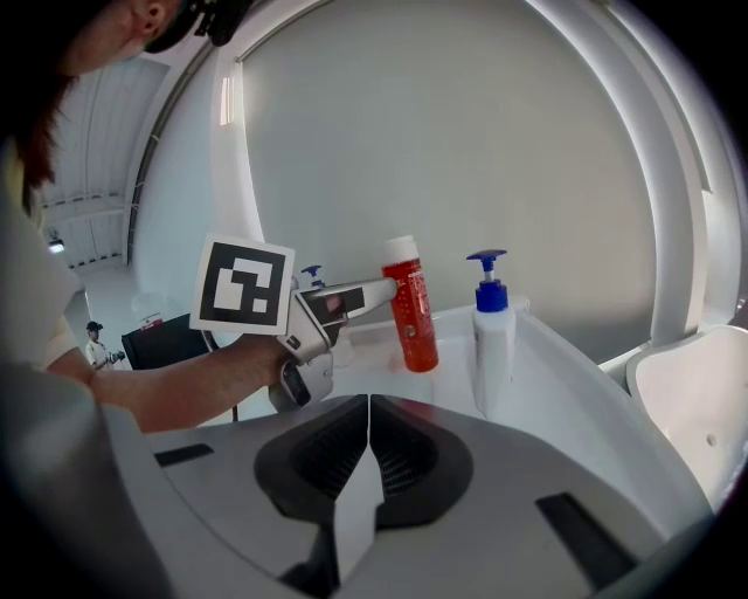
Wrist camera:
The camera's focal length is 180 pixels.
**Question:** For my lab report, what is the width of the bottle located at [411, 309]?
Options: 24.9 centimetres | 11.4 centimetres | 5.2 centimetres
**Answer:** 5.2 centimetres

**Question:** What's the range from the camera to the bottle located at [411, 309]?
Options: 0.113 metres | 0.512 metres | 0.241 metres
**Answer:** 0.241 metres

